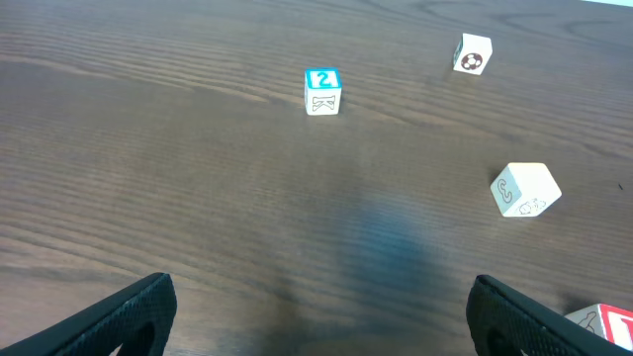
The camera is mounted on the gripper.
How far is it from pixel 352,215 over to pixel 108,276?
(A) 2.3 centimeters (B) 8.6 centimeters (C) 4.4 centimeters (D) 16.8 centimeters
(D) 16.8 centimeters
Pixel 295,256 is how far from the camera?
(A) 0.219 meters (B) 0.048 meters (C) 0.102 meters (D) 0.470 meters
(A) 0.219 meters
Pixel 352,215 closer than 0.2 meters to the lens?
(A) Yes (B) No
(B) No
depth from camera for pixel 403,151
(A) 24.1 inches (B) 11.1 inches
(B) 11.1 inches
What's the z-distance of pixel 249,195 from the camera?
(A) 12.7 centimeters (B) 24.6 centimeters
(B) 24.6 centimeters
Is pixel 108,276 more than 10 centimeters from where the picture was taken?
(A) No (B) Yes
(B) Yes
